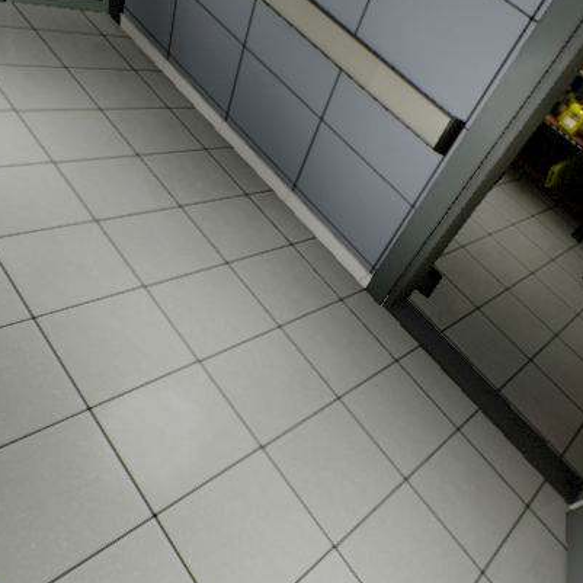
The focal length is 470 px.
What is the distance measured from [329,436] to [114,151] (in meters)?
2.19

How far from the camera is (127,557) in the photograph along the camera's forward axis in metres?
1.58

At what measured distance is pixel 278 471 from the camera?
6.40ft

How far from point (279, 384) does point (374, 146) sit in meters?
1.43

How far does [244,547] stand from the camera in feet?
5.61

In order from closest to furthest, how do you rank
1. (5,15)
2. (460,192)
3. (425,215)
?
(460,192) → (425,215) → (5,15)

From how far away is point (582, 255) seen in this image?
176 inches

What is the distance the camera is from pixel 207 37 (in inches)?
136

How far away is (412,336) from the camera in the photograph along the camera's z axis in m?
2.80

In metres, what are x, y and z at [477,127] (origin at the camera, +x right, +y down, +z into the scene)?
(0.88, -0.76, 2.15)

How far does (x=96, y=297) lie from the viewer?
2.27m

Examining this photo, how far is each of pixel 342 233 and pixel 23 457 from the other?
206 cm

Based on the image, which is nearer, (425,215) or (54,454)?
(54,454)

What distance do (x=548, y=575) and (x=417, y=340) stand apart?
135 centimetres

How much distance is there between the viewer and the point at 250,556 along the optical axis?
5.56 feet

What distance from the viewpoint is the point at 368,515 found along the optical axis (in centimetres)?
194

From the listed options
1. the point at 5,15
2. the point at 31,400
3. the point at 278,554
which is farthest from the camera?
the point at 5,15

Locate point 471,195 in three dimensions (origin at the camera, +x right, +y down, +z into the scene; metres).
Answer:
(0.91, -0.47, 2.28)

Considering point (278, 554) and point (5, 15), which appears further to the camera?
point (5, 15)

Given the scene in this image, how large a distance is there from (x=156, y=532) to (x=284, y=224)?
2017mm

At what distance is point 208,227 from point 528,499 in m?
2.33

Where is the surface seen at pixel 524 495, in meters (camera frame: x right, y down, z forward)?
(1.22, 1.06, 2.26)

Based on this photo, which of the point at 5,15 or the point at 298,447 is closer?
the point at 298,447
